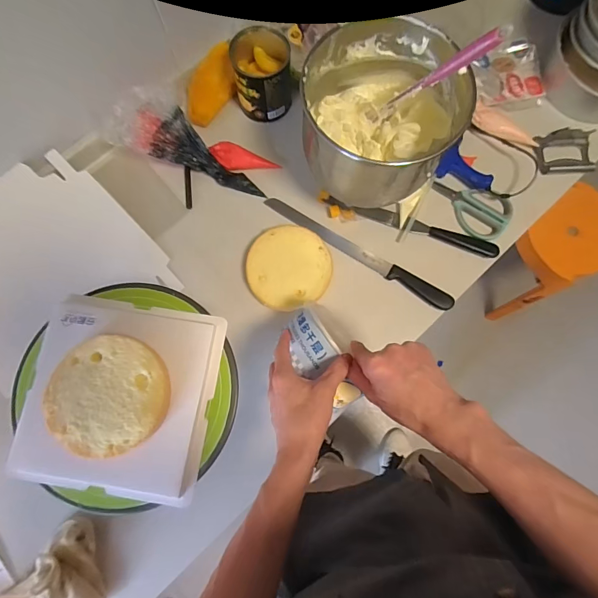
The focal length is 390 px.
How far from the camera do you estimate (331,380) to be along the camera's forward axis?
448 mm

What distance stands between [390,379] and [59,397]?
15.33 inches

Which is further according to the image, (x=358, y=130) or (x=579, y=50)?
(x=579, y=50)

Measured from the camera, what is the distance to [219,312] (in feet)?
2.232

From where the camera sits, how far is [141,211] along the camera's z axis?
2.241 ft

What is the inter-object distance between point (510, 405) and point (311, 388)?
4.580 feet

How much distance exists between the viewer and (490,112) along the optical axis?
0.702 meters

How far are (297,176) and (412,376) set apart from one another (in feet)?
1.463

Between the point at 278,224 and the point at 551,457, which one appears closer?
the point at 278,224

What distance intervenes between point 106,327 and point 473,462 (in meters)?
0.446

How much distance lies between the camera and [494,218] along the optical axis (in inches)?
27.14

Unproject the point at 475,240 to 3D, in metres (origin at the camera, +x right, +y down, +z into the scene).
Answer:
(0.312, -0.104, 0.682)

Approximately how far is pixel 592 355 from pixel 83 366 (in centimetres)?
170.9

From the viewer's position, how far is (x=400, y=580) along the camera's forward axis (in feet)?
0.970

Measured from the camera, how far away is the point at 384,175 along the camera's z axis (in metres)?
0.565

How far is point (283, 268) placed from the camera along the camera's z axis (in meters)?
0.660

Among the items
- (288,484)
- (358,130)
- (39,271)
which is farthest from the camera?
(39,271)

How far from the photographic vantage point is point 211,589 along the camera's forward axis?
32.7cm

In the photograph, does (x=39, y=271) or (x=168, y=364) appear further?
(x=39, y=271)

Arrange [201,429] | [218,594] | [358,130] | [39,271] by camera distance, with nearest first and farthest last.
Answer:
[218,594]
[201,429]
[358,130]
[39,271]

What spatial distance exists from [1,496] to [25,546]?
8.6cm

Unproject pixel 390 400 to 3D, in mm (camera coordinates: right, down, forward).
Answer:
(96, 107, 409)

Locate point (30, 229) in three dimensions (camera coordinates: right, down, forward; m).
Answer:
(-0.465, -0.120, 0.669)
